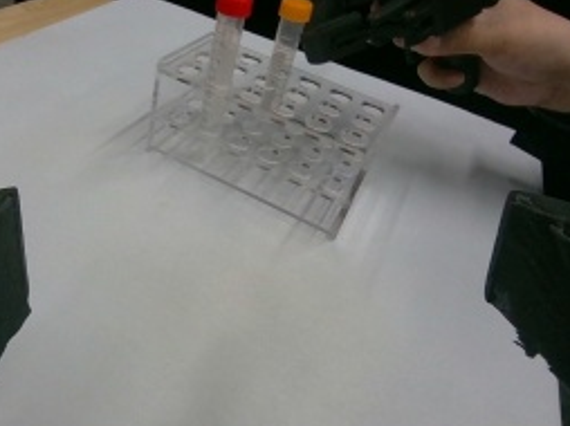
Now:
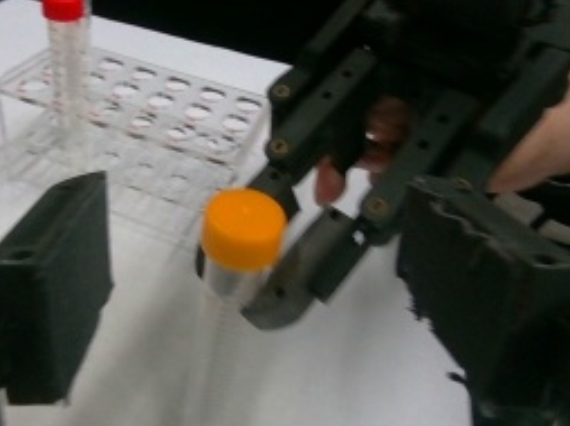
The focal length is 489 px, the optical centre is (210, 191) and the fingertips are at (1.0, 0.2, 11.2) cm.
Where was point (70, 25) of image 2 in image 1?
[235, 21]
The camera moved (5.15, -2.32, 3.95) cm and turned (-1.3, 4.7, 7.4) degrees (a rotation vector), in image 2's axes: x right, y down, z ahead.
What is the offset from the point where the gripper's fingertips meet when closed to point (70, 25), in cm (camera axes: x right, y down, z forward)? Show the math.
Same point in image 1: (235, 21)
Lens distortion: small
With the camera's turn undone = (235, 21) rotated by (1.3, -4.7, -7.4) degrees = (172, 9)
Parallax in x = 172 - 70 = 102 px
Pixels from centre = 172 - 210 = -38 px
Depth = (focal length × move right - pixels from centre × move ahead) / parallax = (489 × 5.15 - (-38) × 3.95) / 102 = (2518.35 - (-150.1)) / 102 = 2668.45 / 102 = 26.2 cm
Right of the camera = (x - centre x) × depth / focal length = (70 - 210) × 26.2 / 489 = -7.5 cm
Down from the camera = (y - centre y) × depth / focal length = (25 - 191) × 26.2 / 489 = -8.9 cm
Offset = (right, down, depth) - fingertips = (-7.5, -8.9, 26.2) - (1.0, 0.2, 11.2) = (-8.5, -9.1, 15.0) cm
Would closing now pinch that exact spot? no
